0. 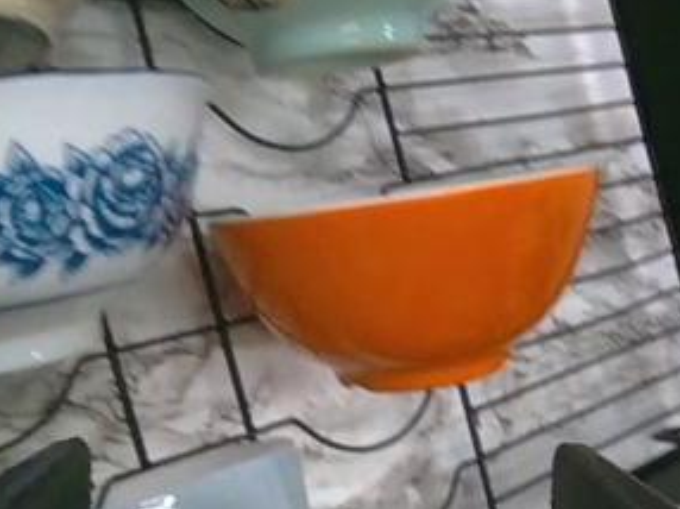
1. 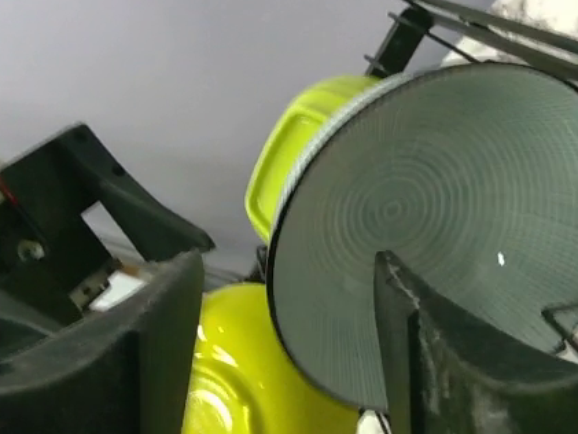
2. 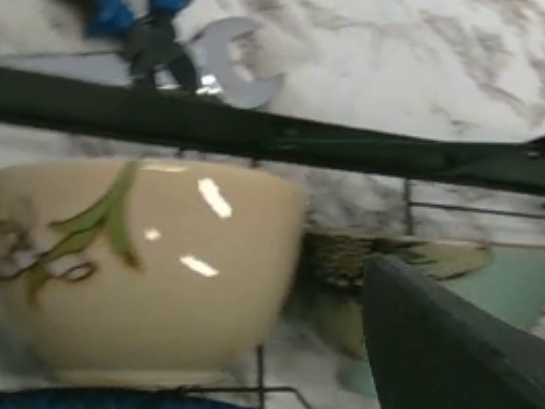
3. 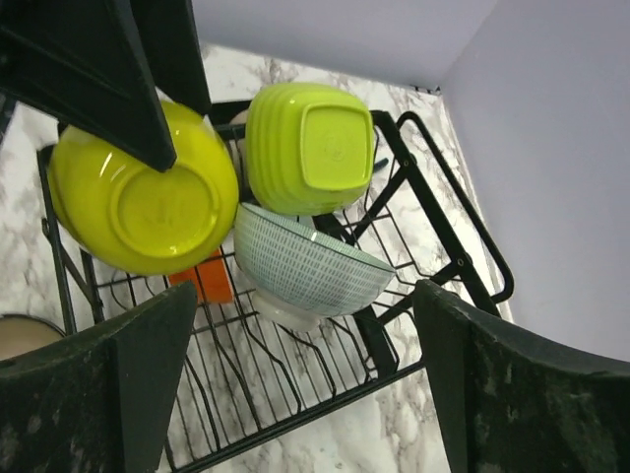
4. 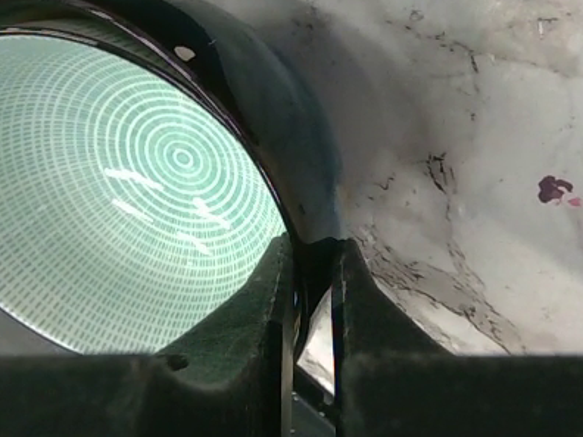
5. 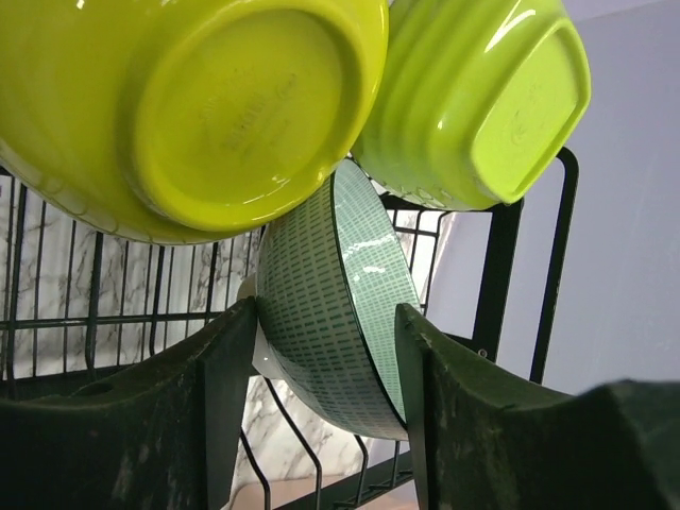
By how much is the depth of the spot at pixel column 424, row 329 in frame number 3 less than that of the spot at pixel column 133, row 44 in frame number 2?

0.223 m

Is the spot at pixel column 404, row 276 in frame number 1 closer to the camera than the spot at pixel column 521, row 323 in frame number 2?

Yes

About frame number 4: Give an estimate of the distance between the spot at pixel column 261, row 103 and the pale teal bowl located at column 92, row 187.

0.093 m

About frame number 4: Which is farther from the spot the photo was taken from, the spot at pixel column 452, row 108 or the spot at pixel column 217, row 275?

The spot at pixel column 217, row 275

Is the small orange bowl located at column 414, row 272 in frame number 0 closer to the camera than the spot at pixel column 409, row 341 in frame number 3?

Yes

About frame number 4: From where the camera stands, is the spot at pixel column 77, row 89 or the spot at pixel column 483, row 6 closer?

The spot at pixel column 483, row 6

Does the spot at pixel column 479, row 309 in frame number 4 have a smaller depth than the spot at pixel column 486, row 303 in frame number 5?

Yes

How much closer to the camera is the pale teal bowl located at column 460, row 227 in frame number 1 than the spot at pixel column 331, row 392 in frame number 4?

0.081 m

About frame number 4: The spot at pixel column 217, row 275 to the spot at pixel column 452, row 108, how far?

0.092 m

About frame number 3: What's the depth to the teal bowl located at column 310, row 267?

0.206 m

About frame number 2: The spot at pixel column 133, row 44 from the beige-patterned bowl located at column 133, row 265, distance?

0.159 m

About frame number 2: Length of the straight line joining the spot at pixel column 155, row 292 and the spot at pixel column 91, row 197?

0.033 m

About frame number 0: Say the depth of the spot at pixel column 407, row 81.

0.390 m

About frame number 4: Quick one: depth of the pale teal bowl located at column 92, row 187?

0.196 m

